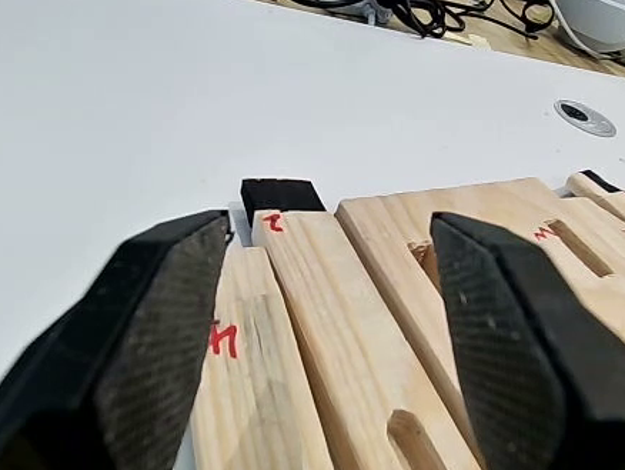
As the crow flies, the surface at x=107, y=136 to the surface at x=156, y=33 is thirteen centimetres.
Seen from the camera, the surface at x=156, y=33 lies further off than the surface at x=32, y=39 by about four centimetres.
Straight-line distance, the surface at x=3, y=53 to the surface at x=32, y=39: two centimetres.
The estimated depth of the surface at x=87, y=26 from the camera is twenty-nine centimetres.
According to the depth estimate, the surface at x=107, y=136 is twenty-two centimetres from the camera.
